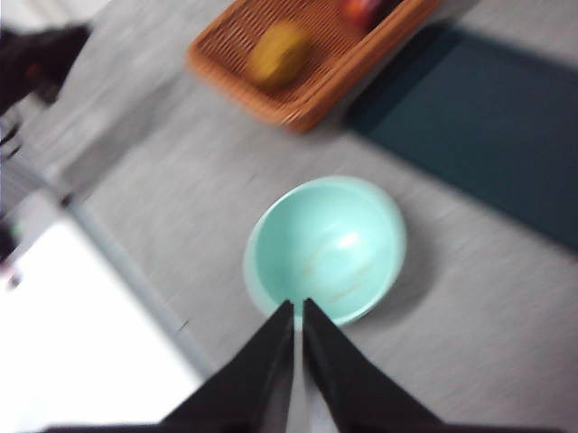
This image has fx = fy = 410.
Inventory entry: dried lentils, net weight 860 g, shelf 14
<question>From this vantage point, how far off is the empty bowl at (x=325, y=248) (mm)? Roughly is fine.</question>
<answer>About 368 mm</answer>
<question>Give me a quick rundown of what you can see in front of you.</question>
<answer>A pale mint-green bowl sits on a grey surface just beyond my black gripper fingers. Behind it are an orange-brown container holding a yellow item and a red item, and a flat dark panel to the right. A white surface fills the lower left, with some blurry dark things at the left edge.</answer>
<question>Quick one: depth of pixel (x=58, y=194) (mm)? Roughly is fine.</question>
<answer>About 513 mm</answer>
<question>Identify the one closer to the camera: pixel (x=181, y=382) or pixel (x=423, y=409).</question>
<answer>Pixel (x=423, y=409)</answer>
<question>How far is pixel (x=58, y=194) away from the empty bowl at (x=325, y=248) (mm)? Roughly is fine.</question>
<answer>About 360 mm</answer>
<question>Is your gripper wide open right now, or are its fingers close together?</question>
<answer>Close together, nearly closed</answer>
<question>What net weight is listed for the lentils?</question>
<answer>860 g</answer>
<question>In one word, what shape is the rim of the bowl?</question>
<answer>Round</answer>
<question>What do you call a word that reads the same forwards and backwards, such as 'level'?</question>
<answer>A word that reads the same in both directions is called a palindrome.</answer>
